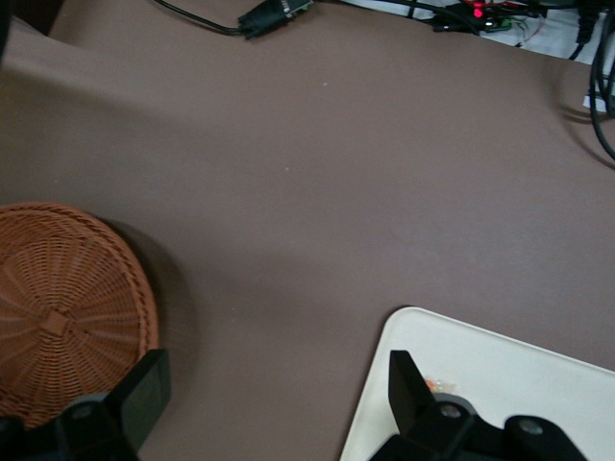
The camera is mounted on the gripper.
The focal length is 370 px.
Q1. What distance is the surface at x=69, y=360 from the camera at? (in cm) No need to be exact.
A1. around 46 centimetres

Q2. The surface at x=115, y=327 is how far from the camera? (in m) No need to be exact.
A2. around 0.45 metres

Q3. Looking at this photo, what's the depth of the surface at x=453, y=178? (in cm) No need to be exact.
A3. around 44 centimetres

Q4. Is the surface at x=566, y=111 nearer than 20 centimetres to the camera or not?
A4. nope

